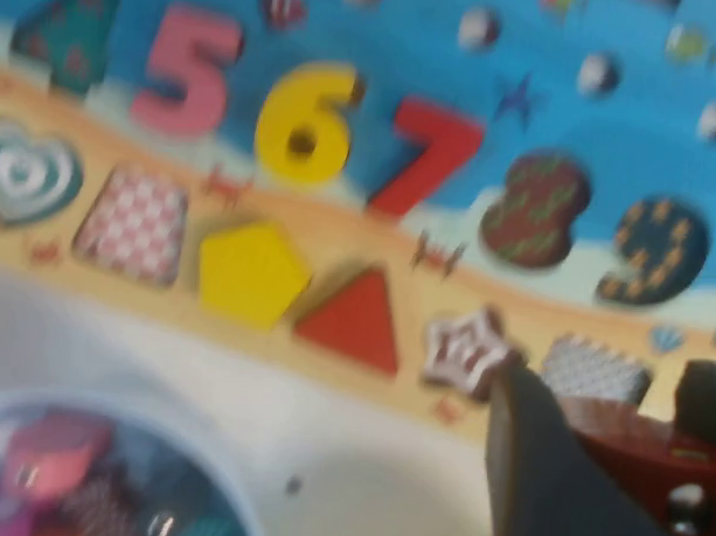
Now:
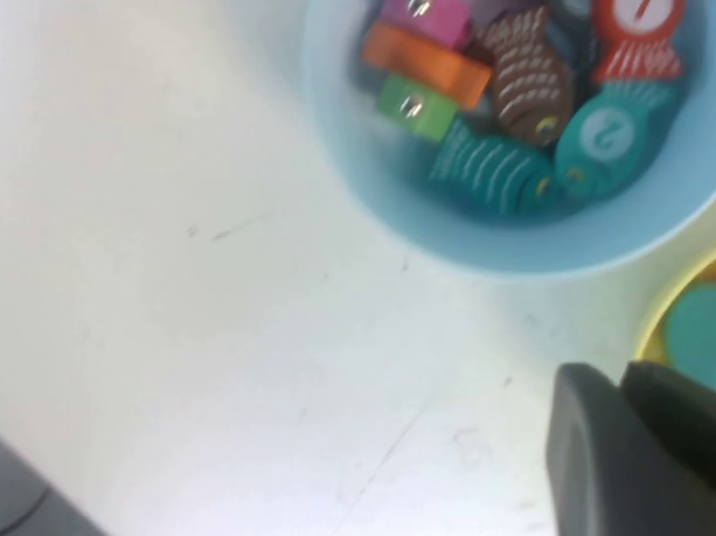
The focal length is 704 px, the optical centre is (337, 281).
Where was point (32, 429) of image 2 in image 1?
out of view
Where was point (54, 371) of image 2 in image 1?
out of view
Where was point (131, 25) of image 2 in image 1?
out of view
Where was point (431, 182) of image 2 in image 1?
out of view
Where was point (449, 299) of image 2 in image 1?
out of view
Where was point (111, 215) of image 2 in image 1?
out of view
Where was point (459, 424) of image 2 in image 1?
out of view
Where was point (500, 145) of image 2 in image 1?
out of view
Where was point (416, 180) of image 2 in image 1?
out of view
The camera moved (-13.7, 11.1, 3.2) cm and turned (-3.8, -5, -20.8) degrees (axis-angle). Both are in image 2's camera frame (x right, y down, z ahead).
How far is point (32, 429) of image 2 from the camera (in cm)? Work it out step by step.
Same point in image 1: out of view, so can't triangulate
Depth ≈ 29.7 cm
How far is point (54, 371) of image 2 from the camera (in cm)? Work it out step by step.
Same point in image 1: out of view, so can't triangulate
Depth ≈ 29.0 cm
